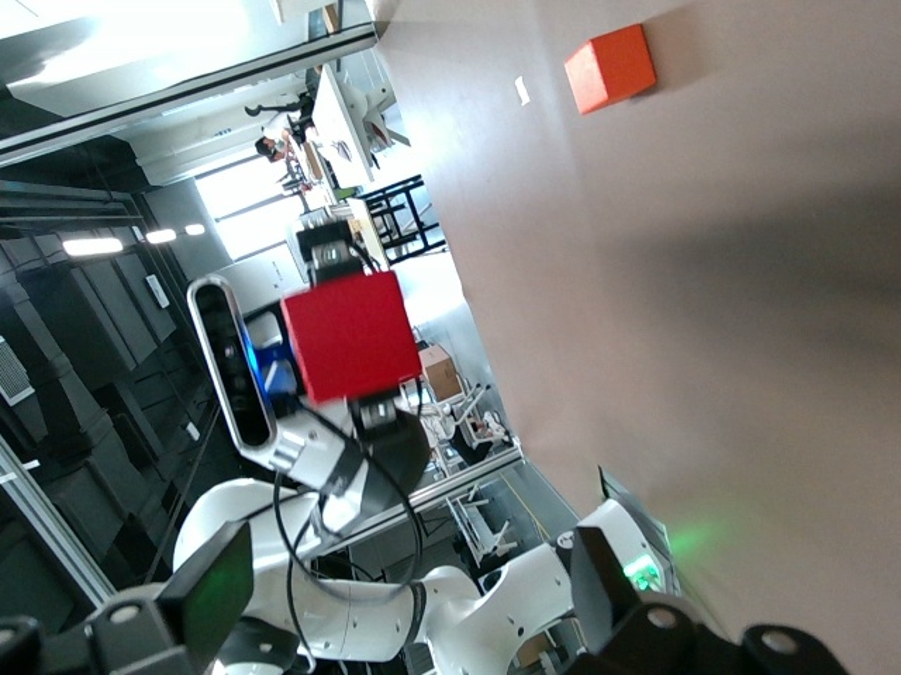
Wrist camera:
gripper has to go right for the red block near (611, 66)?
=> yep
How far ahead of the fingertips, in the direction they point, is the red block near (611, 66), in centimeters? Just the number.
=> 29.9
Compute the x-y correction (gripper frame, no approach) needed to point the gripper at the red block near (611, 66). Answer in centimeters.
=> right by 14.0; up by 24.6
